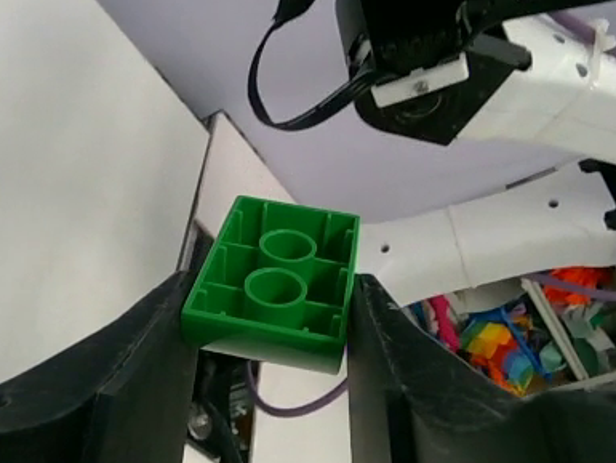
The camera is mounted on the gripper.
From where the camera is, is the surface at (412, 53) the more distant one compared to the surface at (463, 274)?
no

Would you say the surface at (548, 98) or the surface at (264, 301) is farther from the camera?
the surface at (548, 98)

Report the depth value at the surface at (605, 241). Report lengths in centimeters.
approx. 41.7 cm

Tell me how far into the scene the surface at (157, 112) sits, measured from the camera. Report lengths in centimeters.
approx. 61.1 cm

If I'm looking through this camera, how far away is the surface at (295, 247), in centimeters?
approx. 15.2 cm

What's the distance between the surface at (463, 274) and the surface at (412, 53), in centimeters?
approx. 23.1 cm

